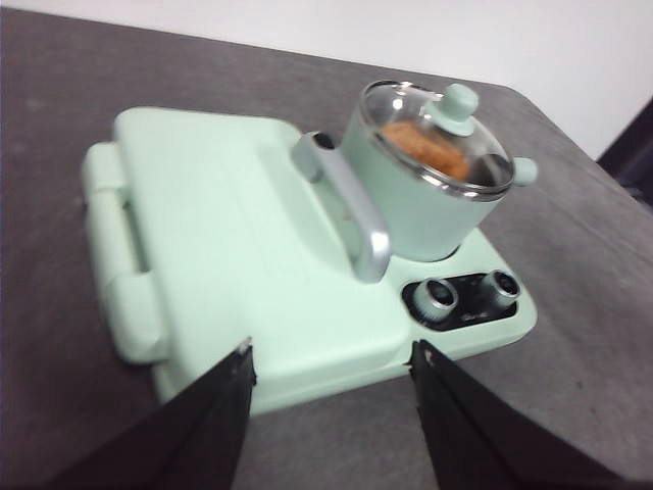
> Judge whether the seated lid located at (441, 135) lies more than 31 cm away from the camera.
Yes.
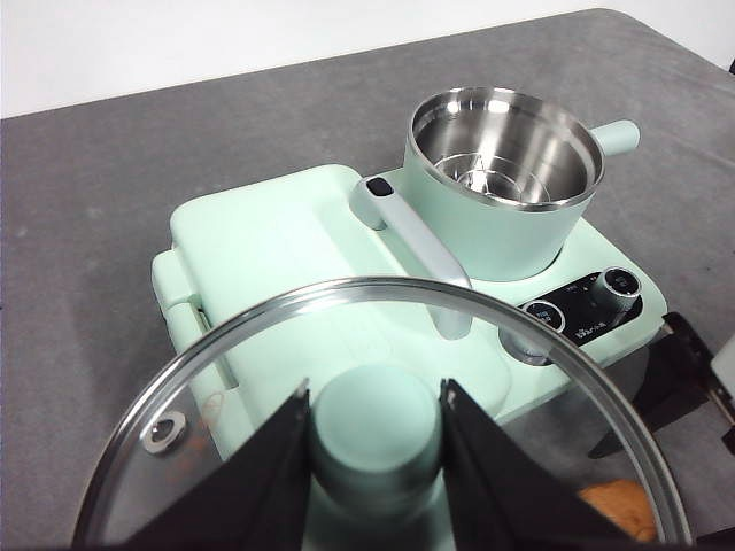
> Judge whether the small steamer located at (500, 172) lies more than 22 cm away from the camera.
Yes.
